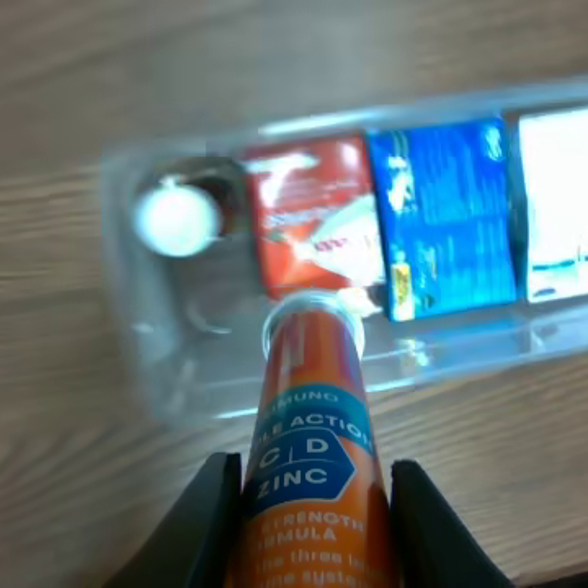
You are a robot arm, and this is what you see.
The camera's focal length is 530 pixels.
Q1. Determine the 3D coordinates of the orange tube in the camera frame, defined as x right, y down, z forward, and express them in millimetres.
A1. [0, 32, 72]

